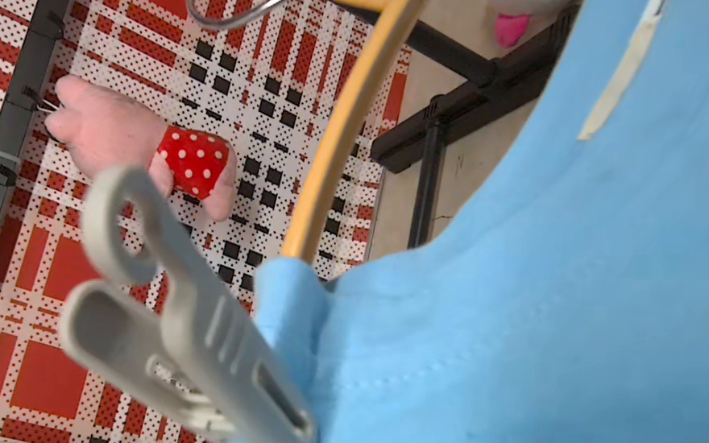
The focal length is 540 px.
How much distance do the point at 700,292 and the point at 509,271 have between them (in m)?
0.029

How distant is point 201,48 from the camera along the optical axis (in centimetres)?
69.6

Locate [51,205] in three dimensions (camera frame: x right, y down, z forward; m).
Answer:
(-0.335, -0.019, 0.553)

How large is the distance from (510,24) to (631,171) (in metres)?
0.483

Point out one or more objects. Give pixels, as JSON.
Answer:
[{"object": "grey clothespin", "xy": [183, 326]}]

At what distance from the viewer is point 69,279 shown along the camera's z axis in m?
0.552

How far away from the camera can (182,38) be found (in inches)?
26.87

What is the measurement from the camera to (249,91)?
729 millimetres

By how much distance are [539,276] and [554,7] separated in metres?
0.487

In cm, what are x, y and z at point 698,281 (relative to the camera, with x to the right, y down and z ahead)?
(5.6, 1.1, 10.8)

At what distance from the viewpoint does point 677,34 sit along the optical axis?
0.473 ft

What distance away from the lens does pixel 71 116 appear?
501mm

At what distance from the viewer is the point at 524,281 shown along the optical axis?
0.117m

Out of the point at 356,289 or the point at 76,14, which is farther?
the point at 76,14

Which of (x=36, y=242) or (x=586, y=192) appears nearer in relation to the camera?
(x=586, y=192)

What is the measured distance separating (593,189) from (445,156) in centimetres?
52.9

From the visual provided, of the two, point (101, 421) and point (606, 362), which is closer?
point (606, 362)

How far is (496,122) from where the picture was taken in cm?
60.7
